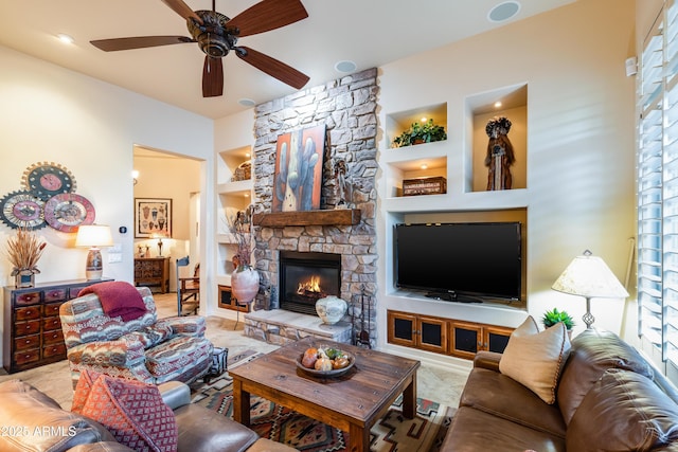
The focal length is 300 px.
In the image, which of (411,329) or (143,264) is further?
(143,264)

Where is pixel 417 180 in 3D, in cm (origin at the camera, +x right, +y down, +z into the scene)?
(94, -54, 362)

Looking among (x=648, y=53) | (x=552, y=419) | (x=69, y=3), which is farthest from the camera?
(x=69, y=3)

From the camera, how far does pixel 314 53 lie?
3.50 m

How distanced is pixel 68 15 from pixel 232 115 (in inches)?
98.8

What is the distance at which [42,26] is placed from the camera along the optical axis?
3.02m

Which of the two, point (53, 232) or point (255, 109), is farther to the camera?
point (255, 109)

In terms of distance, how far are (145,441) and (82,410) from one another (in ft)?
0.93

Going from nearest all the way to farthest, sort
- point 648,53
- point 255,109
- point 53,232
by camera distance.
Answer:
1. point 648,53
2. point 53,232
3. point 255,109

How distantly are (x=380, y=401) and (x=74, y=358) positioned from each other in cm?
235

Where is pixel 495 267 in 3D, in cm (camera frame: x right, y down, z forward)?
(160, 42, 311)

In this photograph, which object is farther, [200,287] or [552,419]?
[200,287]

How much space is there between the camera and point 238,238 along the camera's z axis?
16.3ft

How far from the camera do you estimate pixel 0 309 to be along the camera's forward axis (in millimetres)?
3322

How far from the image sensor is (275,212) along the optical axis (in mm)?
4426

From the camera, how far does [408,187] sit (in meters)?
3.65

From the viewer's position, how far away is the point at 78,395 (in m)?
1.14

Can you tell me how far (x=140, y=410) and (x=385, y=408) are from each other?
1293mm

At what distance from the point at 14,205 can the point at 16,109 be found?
3.61 feet

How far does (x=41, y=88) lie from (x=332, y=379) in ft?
15.4

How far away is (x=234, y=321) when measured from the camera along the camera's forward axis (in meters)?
4.96

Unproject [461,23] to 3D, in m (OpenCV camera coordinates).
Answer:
(1.21, -2.00, 3.01)

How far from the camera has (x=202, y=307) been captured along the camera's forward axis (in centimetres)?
536
